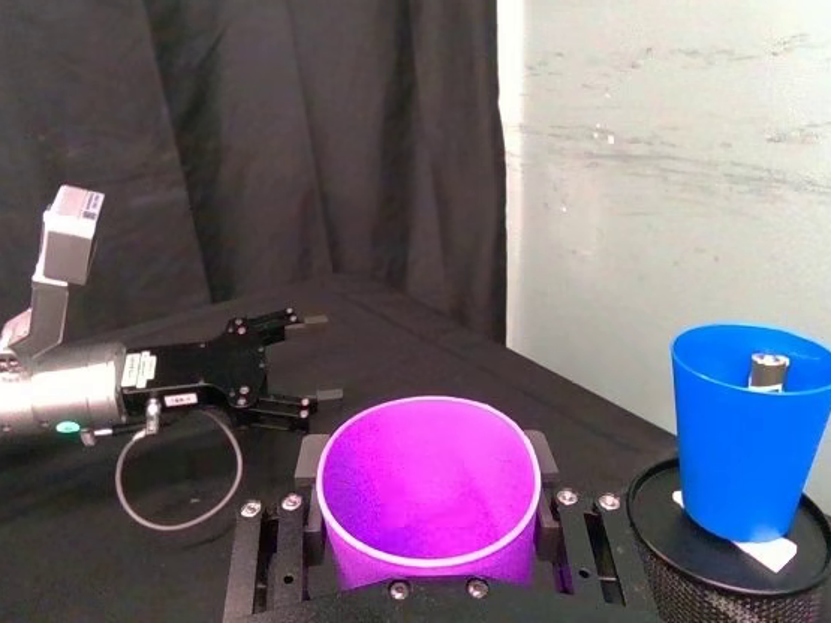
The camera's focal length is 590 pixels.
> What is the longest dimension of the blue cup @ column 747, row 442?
close to 94 mm
